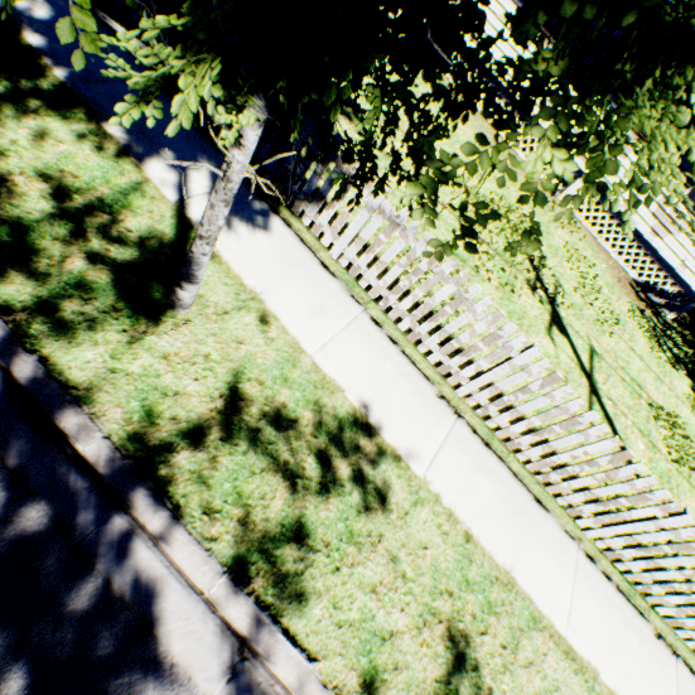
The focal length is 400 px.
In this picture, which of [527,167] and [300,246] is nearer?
[527,167]

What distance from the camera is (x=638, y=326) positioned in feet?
35.3

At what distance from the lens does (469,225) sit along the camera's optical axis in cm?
165

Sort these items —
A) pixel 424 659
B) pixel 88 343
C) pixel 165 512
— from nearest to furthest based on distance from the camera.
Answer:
pixel 165 512 < pixel 88 343 < pixel 424 659

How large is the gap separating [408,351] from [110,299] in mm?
3331

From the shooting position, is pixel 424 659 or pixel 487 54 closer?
pixel 487 54

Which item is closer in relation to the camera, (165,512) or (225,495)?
(165,512)

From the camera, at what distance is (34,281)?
10.6 ft

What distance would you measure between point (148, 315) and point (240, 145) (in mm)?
1856

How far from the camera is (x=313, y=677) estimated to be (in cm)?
298

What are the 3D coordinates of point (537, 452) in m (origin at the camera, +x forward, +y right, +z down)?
(5.16, 2.42, 1.32)

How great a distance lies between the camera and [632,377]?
887cm

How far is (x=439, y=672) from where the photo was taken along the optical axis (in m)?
3.47

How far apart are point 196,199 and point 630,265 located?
13158mm

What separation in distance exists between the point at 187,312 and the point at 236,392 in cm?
90

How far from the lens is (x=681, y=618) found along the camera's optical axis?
17.2ft

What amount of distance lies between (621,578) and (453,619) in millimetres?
3010

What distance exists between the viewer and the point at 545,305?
829 cm

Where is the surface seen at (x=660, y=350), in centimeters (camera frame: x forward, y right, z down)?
(1074, 836, 4)

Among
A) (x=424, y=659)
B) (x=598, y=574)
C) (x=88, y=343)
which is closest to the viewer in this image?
(x=88, y=343)

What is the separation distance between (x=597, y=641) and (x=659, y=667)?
1.11 m

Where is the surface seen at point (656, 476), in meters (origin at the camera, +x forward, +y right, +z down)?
(7.30, 5.55, 2.30)

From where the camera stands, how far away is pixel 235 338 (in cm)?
394
